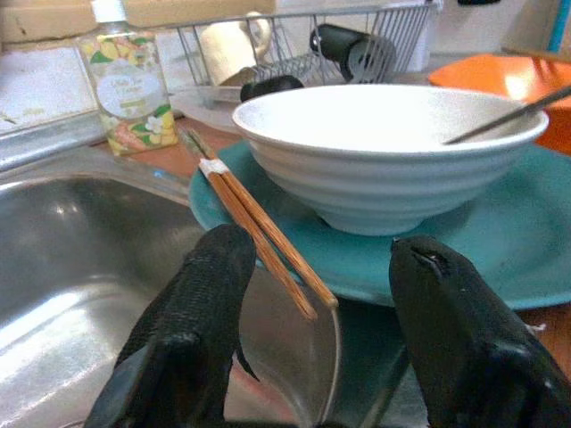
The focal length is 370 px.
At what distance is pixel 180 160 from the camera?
0.382 metres

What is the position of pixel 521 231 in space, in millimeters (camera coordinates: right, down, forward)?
(127, 9, 197)

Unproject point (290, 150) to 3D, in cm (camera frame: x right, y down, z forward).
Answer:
(0.1, -2.8, 15.4)

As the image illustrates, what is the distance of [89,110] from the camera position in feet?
1.553

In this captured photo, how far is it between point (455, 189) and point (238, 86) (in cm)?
41.5

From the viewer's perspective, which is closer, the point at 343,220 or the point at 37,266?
the point at 343,220

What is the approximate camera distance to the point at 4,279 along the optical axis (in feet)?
1.171

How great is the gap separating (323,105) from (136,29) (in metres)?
0.232

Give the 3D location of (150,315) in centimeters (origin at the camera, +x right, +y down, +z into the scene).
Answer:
(-2.5, 1.8, 6.5)

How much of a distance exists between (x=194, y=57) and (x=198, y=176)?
0.398 metres

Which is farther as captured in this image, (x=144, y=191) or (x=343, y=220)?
(x=144, y=191)

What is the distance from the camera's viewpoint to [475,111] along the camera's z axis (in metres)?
0.228

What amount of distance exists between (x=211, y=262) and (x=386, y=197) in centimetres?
10.3

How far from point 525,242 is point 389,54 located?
1.370 ft

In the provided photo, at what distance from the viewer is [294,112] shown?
25.8 centimetres

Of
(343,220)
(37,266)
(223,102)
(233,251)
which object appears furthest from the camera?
(223,102)

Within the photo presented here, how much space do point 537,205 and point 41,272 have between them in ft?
1.456

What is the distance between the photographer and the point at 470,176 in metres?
0.151

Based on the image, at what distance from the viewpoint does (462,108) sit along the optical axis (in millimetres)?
237

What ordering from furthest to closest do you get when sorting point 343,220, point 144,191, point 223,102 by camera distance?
point 223,102 → point 144,191 → point 343,220

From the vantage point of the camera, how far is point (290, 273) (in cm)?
13.6

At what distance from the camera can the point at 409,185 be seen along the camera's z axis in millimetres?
152

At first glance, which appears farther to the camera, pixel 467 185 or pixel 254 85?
pixel 254 85
